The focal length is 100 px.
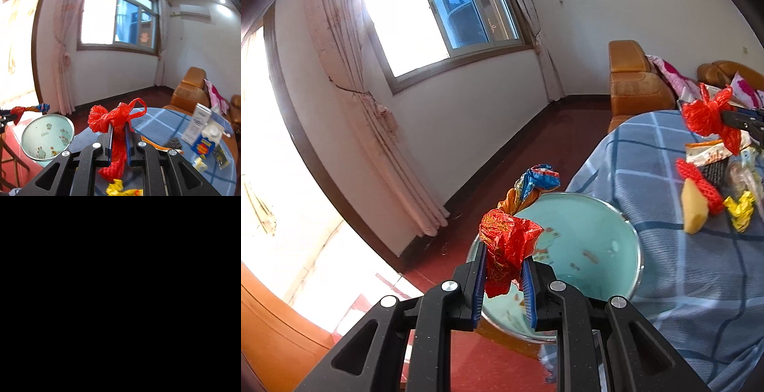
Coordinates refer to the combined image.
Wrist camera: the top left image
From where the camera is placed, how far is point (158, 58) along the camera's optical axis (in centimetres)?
217.4

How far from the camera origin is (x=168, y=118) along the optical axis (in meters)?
0.384

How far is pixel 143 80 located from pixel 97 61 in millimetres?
1154

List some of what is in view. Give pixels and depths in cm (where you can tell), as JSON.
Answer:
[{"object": "bin", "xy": [42, 129], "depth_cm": 32.6}, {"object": "blue checked tablecloth", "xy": [159, 122], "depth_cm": 35.9}, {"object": "yellow wrapper", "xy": [121, 194]}, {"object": "knotted red plastic bag", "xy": [107, 119], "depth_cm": 11.8}, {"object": "white carton", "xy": [196, 124], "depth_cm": 23.4}, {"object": "blue-yellow carton", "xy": [203, 145]}]

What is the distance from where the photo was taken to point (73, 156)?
0.212ft

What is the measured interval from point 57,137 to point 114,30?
153.7 cm

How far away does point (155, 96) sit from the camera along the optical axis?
2.210m

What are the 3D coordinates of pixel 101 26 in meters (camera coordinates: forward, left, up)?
(1.144, 0.264, 1.019)

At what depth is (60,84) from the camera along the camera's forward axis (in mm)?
957

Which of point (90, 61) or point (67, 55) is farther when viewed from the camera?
point (90, 61)

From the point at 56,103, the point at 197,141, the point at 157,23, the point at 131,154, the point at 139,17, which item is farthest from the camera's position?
the point at 157,23

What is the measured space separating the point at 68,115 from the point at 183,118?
4.526 ft

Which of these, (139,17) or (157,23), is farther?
(157,23)

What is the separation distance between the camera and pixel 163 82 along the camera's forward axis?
245.0 centimetres

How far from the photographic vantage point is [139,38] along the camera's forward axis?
169.0 centimetres

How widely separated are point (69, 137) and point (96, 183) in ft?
0.931

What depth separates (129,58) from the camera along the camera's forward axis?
64.45 inches

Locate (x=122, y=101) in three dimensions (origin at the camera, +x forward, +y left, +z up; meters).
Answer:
(1.820, -0.037, -0.064)
